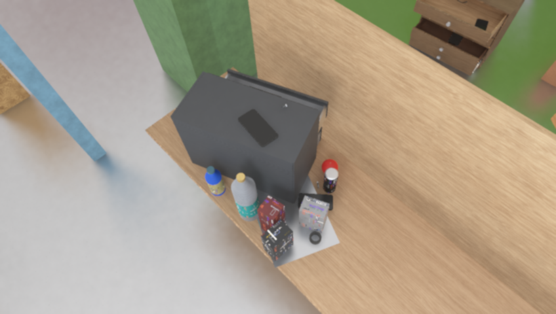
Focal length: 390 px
range to the can located at <330, 180>: 1.5 m
spatial distance the box located at <271, 212> to the spot at pixel <155, 193>: 1.3 m
depth to the box located at <271, 212>: 1.4 m
point-to-point distance the bottle located at <215, 181>–the can located at <330, 180>: 0.5 m
farther of the spot at pixel <423, 249> and the spot at pixel <35, 204>: The spot at pixel <35, 204>
the spot at pixel <155, 193> minus the spot at pixel <312, 161> depth: 0.7 m
more distant: the bottle located at <215, 181> or the spot at pixel <350, 148>: The spot at pixel <350, 148>
measured distance the spot at pixel <350, 148> to the spot at pixel <423, 249>: 0.6 m
